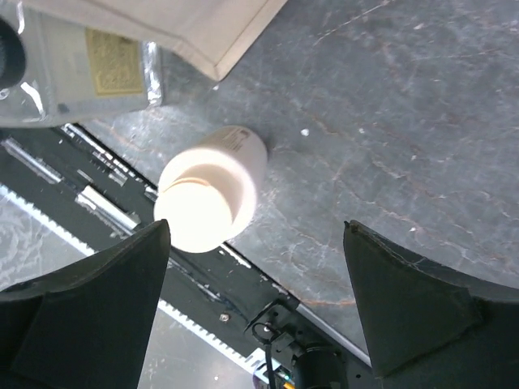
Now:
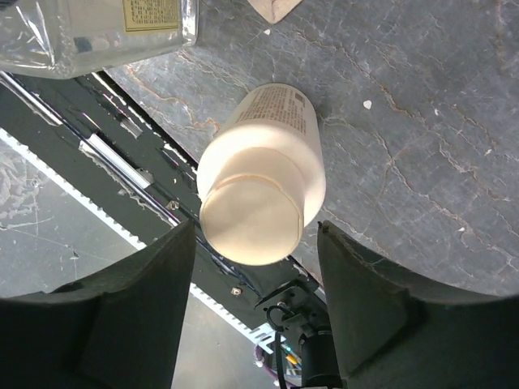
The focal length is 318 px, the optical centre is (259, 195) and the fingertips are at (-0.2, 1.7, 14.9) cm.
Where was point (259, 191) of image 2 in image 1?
[197, 190]
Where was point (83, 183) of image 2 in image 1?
[81, 230]
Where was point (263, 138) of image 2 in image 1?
[204, 157]
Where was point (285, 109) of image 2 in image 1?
[225, 138]
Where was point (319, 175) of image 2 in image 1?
[251, 183]
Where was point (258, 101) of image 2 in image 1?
[206, 137]
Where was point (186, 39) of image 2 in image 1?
[151, 100]
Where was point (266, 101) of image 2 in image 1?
[213, 136]
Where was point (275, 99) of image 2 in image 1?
[221, 134]
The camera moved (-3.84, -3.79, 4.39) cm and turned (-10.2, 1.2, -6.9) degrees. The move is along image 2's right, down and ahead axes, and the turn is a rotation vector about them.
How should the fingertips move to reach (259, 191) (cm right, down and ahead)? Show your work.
In image 1: (197, 190)
Lens distortion: small
With the camera's turn undone = (197, 190) rotated by (10.2, -1.2, 6.9) degrees = (193, 124)
Disparity in y = 124 - 191 = -67 px
Pixels from centre = 124 - 195 = -71 px
Depth = (focal length * move down - pixels from centre * move ahead) / disparity = (318 * (-3.79) - (-71) * 4.39) / (-67) = (-1205.22 - (-311.69)) / (-67) = -893.53 / (-67) = 13.3 cm
Right of the camera = (x - centre x) * depth / focal length = (259 - 259) * 13.3 / 318 = 0.0 cm
Down from the camera = (y - centre y) * depth / focal length = (191 - 195) * 13.3 / 318 = -0.2 cm
Offset = (right, down, depth) - fingertips = (0.0, -0.2, 13.3) - (-0.2, 1.7, 14.9) = (0.2, -1.9, -1.6) cm
Between the fingers? no
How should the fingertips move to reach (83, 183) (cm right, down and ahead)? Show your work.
In image 1: (81, 230)
Lens distortion: small
With the camera's turn undone = (81, 230) rotated by (10.2, -1.2, 6.9) degrees = (72, 151)
Disparity in y = 151 - 183 = -32 px
Pixels from centre = 151 - 195 = -44 px
Depth = (focal length * move down - pixels from centre * move ahead) / disparity = (318 * (-3.79) - (-44) * 4.39) / (-32) = (-1205.22 - (-193.16)) / (-32) = -1012.06 / (-32) = 31.6 cm
Right of the camera = (x - centre x) * depth / focal length = (83 - 259) * 31.6 / 318 = -17.5 cm
Down from the camera = (y - centre y) * depth / focal length = (183 - 195) * 31.6 / 318 = -1.2 cm
Offset = (right, down, depth) - fingertips = (-17.5, -1.2, 31.6) - (-0.2, 1.7, 14.9) = (-17.3, -2.9, 16.7) cm
Between the fingers? no
